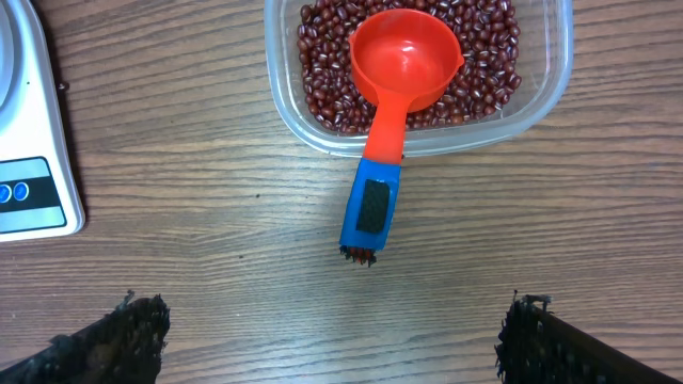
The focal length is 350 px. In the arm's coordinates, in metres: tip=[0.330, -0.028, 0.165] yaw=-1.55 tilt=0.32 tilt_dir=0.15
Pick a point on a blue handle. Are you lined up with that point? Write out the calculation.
Blue handle: at (378, 172)
Spot straight below the gripper: (345, 245)
Gap right in the picture ≈ 0.016 m
Gap up in the picture ≈ 0.035 m
Picture right, in the arm's axes = (cos(yaw), sin(yaw)) = (cos(-1.55), sin(-1.55)) = (0.021, -1.000)
Picture up, in the arm's axes = (-sin(yaw), cos(yaw)) = (1.000, 0.021)
Move = gap right × picture right + gap up × picture up = 0.016 × (0.021, -1.000) + 0.035 × (1.000, 0.021) = (0.035, -0.015) m
New position = tip + move = (0.330, -0.028) + (0.035, -0.015) = (0.365, -0.043) m
Distance to move = √(0.035² + (-0.015)²) = 0.038 m
Lined up (within 0.02 m)? 0.038 ≥ 0.02, so no
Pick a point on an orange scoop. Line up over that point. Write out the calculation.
Orange scoop: at (407, 57)
Spot straight below the gripper: (345, 245)
Gap right in the picture ≈ 0.037 m
Gap up in the picture ≈ 0.107 m
Picture right, in the arm's axes = (cos(yaw), sin(yaw)) = (cos(-1.55), sin(-1.55)) = (0.021, -1.000)
Picture up, in the arm's axes = (-sin(yaw), cos(yaw)) = (1.000, 0.021)
Move = gap right × picture right + gap up × picture up = 0.037 × (0.021, -1.000) + 0.107 × (1.000, 0.021) = (0.108, -0.035) m
New position = tip + move = (0.330, -0.028) + (0.108, -0.035) = (0.438, -0.063) m
Distance to move = √(0.108² + (-0.035)²) = 0.114 m
Already lined up (within 0.02 m)? 0.114 ≥ 0.02, so no
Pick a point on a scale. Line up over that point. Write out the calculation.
Scale: at (41, 208)
Spot straight below the gripper: (345, 245)
Gap right in the picture ≈ -0.237 m
Gap up in the picture ≈ 0.001 m
Picture right, in the arm's axes = (cos(yaw), sin(yaw)) = (cos(-1.55), sin(-1.55)) = (0.021, -1.000)
Picture up, in the arm's axes = (-sin(yaw), cos(yaw)) = (1.000, 0.021)
Move = gap right × picture right + gap up × picture up = -0.237 × (0.021, -1.000) + 0.001 × (1.000, 0.021) = (-0.004, 0.237) m
New position = tip + move = (0.330, -0.028) + (-0.004, 0.237) = (0.326, 0.209) m
Distance to move = √((-0.004)² + 0.237²) = 0.237 m
Already lined up (within 0.02 m)? 0.237 ≥ 0.02, so no
